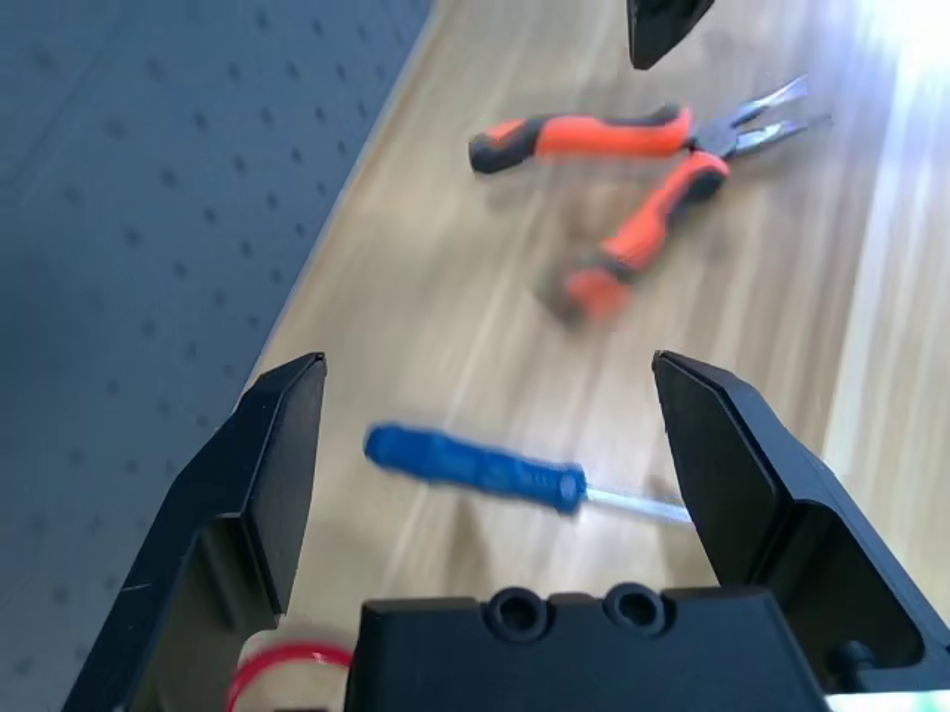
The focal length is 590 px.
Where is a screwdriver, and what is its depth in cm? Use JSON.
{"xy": [477, 465], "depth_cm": 22.3}
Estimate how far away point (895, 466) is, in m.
0.196
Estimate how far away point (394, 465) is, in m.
0.231
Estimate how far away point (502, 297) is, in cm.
25.5
